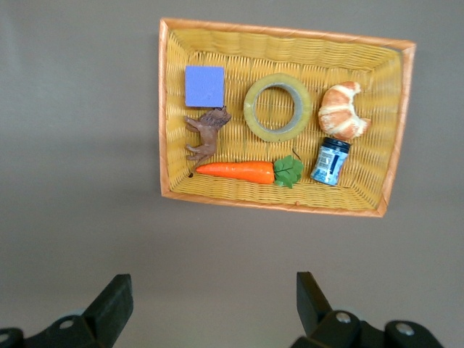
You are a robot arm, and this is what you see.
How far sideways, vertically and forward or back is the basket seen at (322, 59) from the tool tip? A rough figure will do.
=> right: 6 in, up: 9 in, forward: 13 in
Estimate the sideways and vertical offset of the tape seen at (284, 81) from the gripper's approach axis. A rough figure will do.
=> right: 4 in, up: 7 in
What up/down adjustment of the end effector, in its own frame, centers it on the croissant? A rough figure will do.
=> up: 5 in
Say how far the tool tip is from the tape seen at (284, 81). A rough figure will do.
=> 14 in
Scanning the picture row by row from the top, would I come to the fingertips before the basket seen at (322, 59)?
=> no
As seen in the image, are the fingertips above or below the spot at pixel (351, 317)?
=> above
